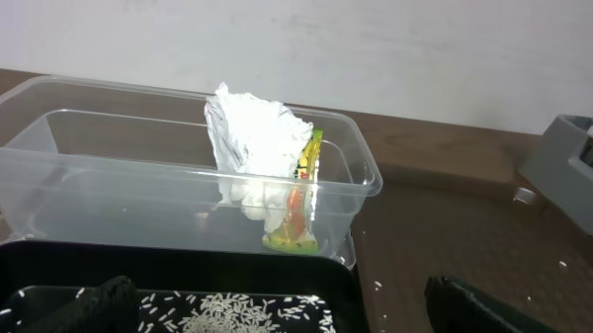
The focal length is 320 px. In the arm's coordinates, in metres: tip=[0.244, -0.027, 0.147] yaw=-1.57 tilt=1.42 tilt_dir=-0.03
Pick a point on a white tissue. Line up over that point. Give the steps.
White tissue: at (259, 134)
Spot straight below the gripper: below the image
Gap right in the image ~ -0.008 m
Gap up in the image ~ 0.222 m
Image right, in the arm's axes = (cos(yaw), sin(yaw)) = (cos(-1.57), sin(-1.57)) = (0.001, -1.000)
Image up, in the arm's axes = (-sin(yaw), cos(yaw)) = (1.000, 0.001)
Move = gap right * image right + gap up * image up = -0.008 * (0.001, -1.000) + 0.222 * (1.000, 0.001) = (0.222, 0.008) m
New position = tip + move = (0.244, -0.027) + (0.222, 0.008) = (0.466, -0.019) m
Length of the move = sqrt(0.222**2 + 0.008**2) = 0.222 m
Lined up before moving (within 0.02 m)? 0.222 >= 0.02, so no
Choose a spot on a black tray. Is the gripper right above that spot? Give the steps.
Black tray: at (47, 268)
Spot straight below the gripper: below the image
Gap right in the image ~ -0.152 m
Gap up in the image ~ 0.098 m
Image right, in the arm's axes = (cos(yaw), sin(yaw)) = (cos(-1.57), sin(-1.57)) = (0.001, -1.000)
Image up, in the arm's axes = (-sin(yaw), cos(yaw)) = (1.000, 0.001)
Move = gap right * image right + gap up * image up = -0.152 * (0.001, -1.000) + 0.098 * (1.000, 0.001) = (0.098, 0.152) m
New position = tip + move = (0.244, -0.027) + (0.098, 0.152) = (0.342, 0.125) m
Length of the move = sqrt(0.098**2 + 0.152**2) = 0.181 m
Lined up (within 0.02 m)? 0.181 >= 0.02, so no
